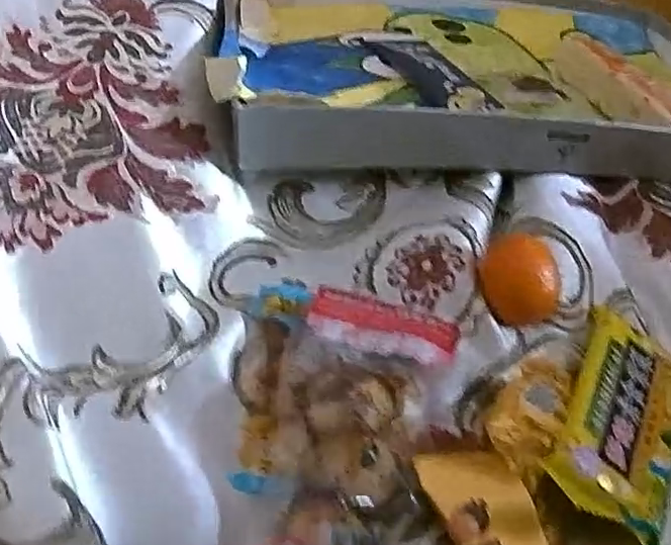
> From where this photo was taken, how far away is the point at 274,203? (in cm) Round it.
Around 38 cm
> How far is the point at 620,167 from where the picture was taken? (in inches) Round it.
Around 15 in
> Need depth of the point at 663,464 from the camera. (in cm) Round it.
Around 26 cm
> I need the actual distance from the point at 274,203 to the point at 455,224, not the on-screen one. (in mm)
Around 96 mm
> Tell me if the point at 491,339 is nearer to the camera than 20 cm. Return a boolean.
False
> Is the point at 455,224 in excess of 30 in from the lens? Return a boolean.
False
